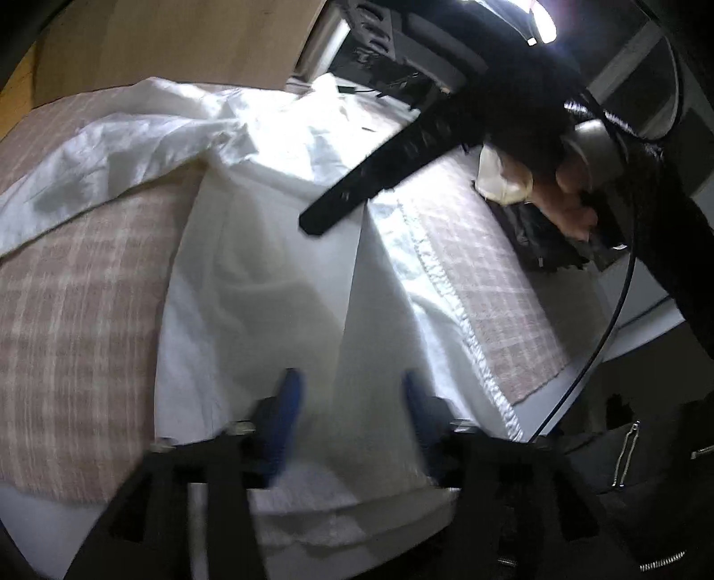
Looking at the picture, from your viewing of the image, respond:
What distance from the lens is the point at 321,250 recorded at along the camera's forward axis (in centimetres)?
22.3

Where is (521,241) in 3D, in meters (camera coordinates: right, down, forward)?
(0.327, -0.113, 0.456)

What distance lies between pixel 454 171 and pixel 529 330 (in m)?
0.363

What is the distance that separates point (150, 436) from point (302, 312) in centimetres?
13.5

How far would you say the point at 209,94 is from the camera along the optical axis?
27.2 centimetres

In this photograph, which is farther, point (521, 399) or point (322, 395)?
point (521, 399)

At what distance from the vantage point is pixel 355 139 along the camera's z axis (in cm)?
37.1

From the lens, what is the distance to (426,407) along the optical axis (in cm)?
9.6

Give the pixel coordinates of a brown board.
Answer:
(178, 40)

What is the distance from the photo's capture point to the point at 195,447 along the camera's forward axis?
0.206 feet

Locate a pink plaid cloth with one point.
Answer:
(75, 290)

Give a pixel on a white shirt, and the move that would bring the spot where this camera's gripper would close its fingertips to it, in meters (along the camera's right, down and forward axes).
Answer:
(267, 290), offset (-0.060, -0.041, 0.058)

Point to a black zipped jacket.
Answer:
[633, 468]

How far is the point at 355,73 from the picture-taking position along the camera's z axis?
1.586ft

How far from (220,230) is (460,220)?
1.157 ft

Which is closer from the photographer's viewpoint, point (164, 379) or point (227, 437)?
point (227, 437)

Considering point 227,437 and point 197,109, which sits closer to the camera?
point 227,437

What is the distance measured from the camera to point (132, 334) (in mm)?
135

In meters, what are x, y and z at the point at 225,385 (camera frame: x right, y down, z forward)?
(-0.078, 0.053, 0.150)

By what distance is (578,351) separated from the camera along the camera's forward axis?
1.478 ft

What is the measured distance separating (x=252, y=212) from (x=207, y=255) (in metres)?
0.054
